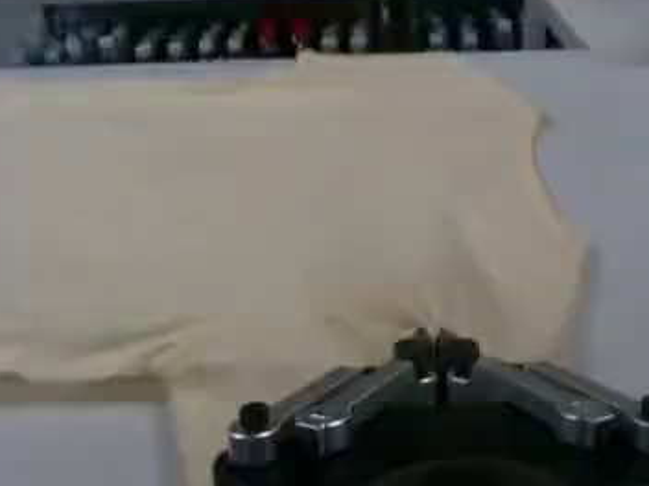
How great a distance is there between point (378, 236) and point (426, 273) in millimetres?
50

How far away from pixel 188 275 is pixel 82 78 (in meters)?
0.41

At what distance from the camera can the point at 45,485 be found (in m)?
0.28

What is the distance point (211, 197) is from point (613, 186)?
297mm

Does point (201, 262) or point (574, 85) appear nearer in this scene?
point (201, 262)

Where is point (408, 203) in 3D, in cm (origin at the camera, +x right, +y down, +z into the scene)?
(6.1, -2.8, 43.2)

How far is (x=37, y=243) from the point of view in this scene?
435 millimetres

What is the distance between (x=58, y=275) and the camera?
40.3 cm

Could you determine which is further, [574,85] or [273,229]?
[574,85]

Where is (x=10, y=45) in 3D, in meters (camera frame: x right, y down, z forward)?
(-0.743, -0.476, 1.570)

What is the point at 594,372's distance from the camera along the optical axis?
287mm

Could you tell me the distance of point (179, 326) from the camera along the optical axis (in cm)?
35.3

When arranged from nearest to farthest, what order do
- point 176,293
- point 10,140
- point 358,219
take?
point 176,293
point 358,219
point 10,140

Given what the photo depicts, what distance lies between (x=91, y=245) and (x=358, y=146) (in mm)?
214

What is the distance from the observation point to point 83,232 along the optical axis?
0.44 m

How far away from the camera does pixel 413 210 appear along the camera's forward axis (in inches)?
16.70

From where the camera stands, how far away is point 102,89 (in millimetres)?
663

